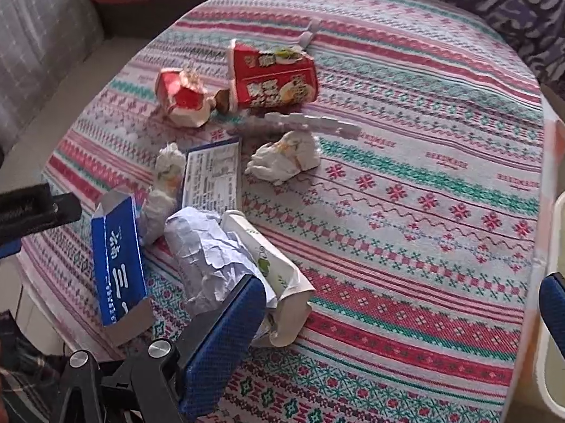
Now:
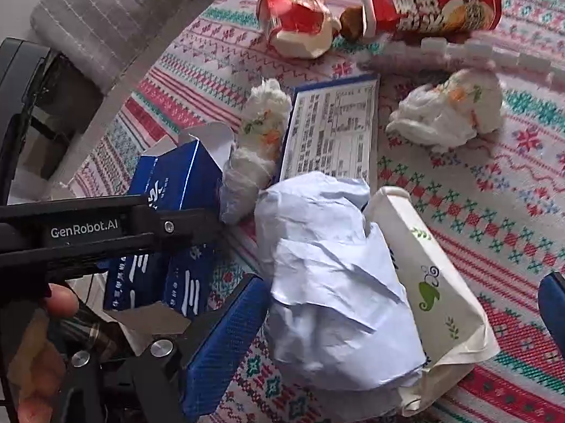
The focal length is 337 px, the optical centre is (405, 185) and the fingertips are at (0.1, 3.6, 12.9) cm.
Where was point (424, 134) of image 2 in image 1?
[266, 172]
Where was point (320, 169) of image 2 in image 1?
[206, 201]
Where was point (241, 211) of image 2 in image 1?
[156, 233]
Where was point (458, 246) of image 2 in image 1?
[293, 240]
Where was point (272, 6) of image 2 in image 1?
[168, 87]
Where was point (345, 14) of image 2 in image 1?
[218, 94]
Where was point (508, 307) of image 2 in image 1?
[328, 273]
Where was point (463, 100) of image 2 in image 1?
[288, 150]
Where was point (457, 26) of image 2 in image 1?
[290, 101]
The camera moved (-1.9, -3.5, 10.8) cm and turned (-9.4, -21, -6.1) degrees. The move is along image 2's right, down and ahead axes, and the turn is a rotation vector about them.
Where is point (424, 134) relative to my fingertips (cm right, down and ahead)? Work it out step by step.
Same point in image 1: (266, 172)
Lens distortion: too large to triangulate
Depth by eye ≈ 16.3 cm
Right of the camera = (x − centre x) × depth ÷ focal length = (424 − 405) × 16.3 ÷ 337 = 0.9 cm
Down from the camera = (y − centre y) × depth ÷ focal length = (134 − 185) × 16.3 ÷ 337 = -2.5 cm
Offset = (right, down, depth) − fingertips = (0.9, -2.5, 16.3) − (0.1, 3.6, 12.9) = (0.8, -6.1, 3.4) cm
Is that point where the fingertips would close? no
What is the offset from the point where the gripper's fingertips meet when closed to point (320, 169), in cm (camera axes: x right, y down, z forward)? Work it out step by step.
Same point in image 1: (206, 201)
Lens distortion: large, but it mostly cancels out here
Without the rotation = (206, 201) rotated by (9.4, 21, 6.1) degrees = (349, 134)
Shift in y = 134 − 169 = -35 px
Pixels from centre = 134 − 185 = -51 px
Depth = (focal length × move down − pixels from centre × move ahead) ÷ shift = (337 × (-3.5) − (-51) × 10.8) ÷ (-35) = (-1179.5 − (-550.8)) ÷ (-35) = -628.7 ÷ (-35) = 18.0 cm
Right of the camera = (x − centre x) × depth ÷ focal length = (320 − 405) × 18.0 ÷ 337 = -4.5 cm
Down from the camera = (y − centre y) × depth ÷ focal length = (169 − 185) × 18.0 ÷ 337 = -0.9 cm
Offset = (right, down, depth) − fingertips = (-4.5, -0.9, 18.0) − (0.1, 3.6, 12.9) = (-4.6, -4.5, 5.1) cm
Is that point where the fingertips would close? no
